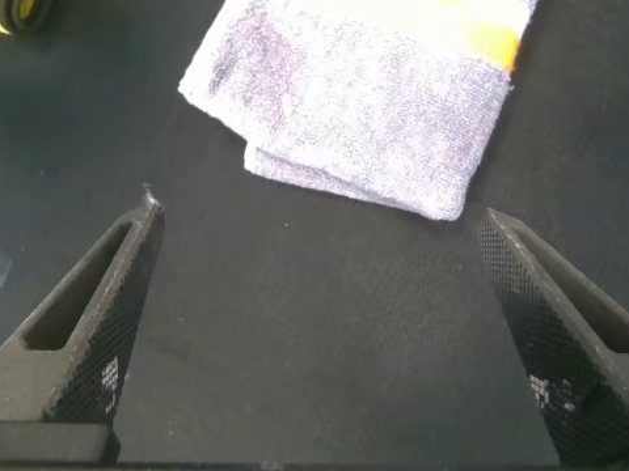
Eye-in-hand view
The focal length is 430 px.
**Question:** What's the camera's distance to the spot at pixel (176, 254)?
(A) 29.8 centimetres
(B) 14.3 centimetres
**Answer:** (A) 29.8 centimetres

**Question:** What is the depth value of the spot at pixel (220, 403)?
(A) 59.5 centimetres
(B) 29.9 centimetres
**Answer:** (B) 29.9 centimetres

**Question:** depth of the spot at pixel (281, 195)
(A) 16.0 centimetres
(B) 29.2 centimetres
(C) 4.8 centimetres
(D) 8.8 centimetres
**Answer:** (B) 29.2 centimetres

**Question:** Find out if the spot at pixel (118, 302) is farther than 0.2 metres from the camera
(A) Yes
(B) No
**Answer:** (B) No

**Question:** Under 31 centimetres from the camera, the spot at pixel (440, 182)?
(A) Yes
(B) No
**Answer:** (A) Yes

